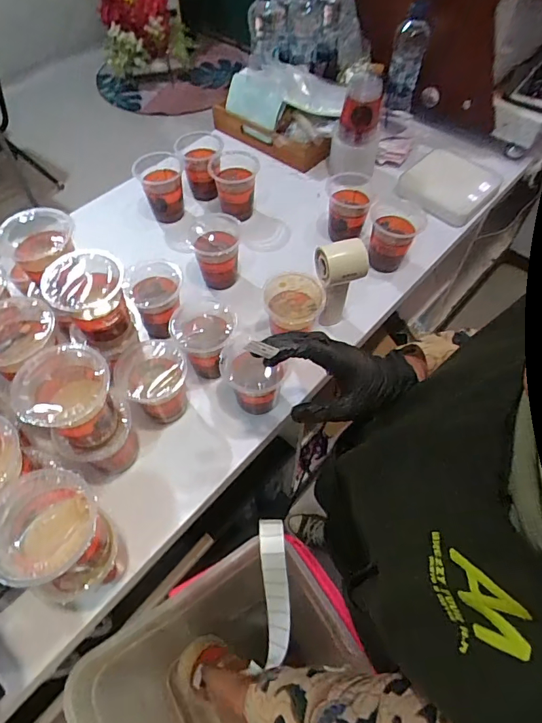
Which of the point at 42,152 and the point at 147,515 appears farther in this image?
the point at 42,152

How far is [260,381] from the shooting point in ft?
1.811

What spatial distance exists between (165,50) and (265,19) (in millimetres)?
1898

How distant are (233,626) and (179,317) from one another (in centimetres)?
62.2

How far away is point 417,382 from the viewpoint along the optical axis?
1.479 feet

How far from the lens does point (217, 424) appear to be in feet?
2.052

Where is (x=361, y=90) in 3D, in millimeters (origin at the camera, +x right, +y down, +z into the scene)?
(156, -471, 773)

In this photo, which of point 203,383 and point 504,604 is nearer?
point 504,604

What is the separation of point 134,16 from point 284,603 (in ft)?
8.860

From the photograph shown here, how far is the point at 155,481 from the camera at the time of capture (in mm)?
595

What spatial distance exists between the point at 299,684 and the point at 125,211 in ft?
2.679

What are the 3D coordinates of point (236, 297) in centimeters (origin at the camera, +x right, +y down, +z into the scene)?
(-5.8, -10.7, 74.9)

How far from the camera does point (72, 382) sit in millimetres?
485

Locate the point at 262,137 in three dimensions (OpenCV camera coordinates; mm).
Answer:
(-19, -470, 935)

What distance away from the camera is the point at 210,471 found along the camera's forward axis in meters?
0.601

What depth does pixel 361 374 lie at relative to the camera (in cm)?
44.6

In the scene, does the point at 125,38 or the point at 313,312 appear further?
the point at 125,38

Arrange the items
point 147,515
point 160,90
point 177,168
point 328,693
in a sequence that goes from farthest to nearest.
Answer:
1. point 160,90
2. point 177,168
3. point 147,515
4. point 328,693

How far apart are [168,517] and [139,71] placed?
2645 millimetres

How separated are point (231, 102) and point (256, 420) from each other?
725mm

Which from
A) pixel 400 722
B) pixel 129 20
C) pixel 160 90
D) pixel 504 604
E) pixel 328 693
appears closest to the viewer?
pixel 504 604

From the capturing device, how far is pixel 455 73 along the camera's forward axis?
913 millimetres

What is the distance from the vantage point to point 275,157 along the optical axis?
0.924m
